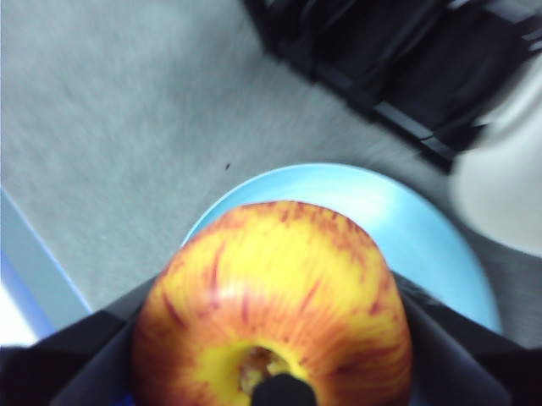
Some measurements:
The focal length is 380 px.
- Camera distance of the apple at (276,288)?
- 8.1 centimeters.
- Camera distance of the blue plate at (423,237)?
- 23.5 centimeters.
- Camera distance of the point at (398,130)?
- 25.5 centimeters.
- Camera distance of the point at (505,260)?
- 23.5 centimeters.
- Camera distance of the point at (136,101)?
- 32.0 centimeters.
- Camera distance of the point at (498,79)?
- 23.5 centimeters.
